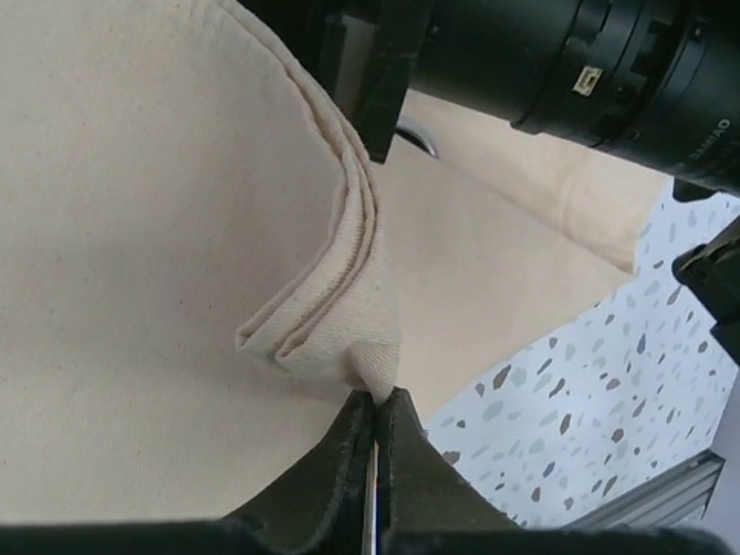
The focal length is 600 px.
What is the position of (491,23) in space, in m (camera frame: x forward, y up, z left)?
(0.136, 0.058, -0.028)

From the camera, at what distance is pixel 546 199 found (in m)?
0.371

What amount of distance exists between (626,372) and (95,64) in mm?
486

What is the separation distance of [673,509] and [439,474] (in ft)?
2.473

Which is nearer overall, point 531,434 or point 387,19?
point 387,19

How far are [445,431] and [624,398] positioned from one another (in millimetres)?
222

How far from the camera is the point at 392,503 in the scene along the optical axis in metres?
0.078

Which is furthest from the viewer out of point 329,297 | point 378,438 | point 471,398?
point 471,398

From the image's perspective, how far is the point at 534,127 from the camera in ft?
0.516

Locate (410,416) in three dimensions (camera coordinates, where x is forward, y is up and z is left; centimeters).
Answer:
(11.8, -2.8, -0.8)

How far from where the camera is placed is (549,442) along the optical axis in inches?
19.17

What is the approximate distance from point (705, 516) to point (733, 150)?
2.637 feet

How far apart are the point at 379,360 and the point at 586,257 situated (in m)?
0.297

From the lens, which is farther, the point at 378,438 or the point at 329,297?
the point at 329,297

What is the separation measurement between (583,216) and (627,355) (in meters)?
0.174

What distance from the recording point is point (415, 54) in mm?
136

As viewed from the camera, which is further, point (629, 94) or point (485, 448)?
point (485, 448)

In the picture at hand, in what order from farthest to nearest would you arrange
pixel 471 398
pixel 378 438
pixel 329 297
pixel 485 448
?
pixel 485 448, pixel 471 398, pixel 329 297, pixel 378 438

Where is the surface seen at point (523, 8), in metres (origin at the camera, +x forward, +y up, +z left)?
(0.133, 0.061, -0.035)

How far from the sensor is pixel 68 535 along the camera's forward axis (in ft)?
0.115

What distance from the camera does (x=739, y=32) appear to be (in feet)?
0.434

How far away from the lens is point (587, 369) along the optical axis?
479 millimetres

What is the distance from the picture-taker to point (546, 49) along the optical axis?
0.138m
